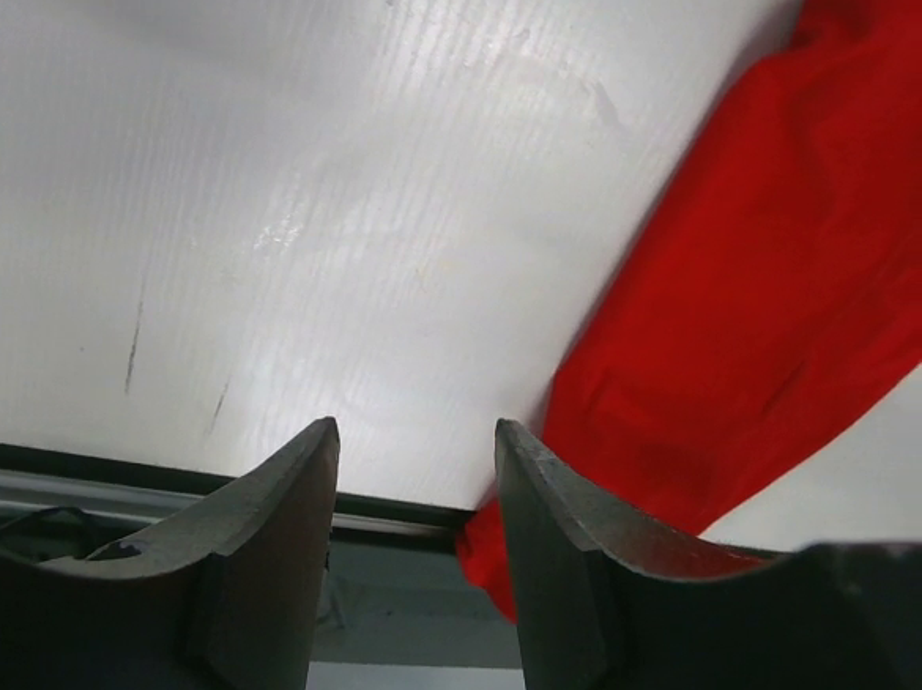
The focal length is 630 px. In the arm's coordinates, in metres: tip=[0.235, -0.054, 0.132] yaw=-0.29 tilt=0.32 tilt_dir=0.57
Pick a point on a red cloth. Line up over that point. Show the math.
Red cloth: pixel (758, 319)
Spot straight below the gripper: (335, 222)
Offset right in the picture: about 0.192 m
Offset up in the picture: about -0.055 m
Picture right, in the arm's axes = (cos(yaw), sin(yaw)) = (cos(-0.29), sin(-0.29)) = (0.958, -0.286)
Picture up, in the arm's axes = (-sin(yaw), cos(yaw)) = (0.286, 0.958)
Move = offset right * picture right + offset up * picture up = 0.192 * (0.958, -0.286) + (-0.055) * (0.286, 0.958) = (0.168, -0.108) m
Goal = tip + move = (0.235, -0.054) + (0.168, -0.108) = (0.403, -0.162) m
Length of the move = sqrt(0.168^2 + (-0.108)^2) = 0.200 m
Already lined up (within 0.02 m)? 0.200 >= 0.02, so no
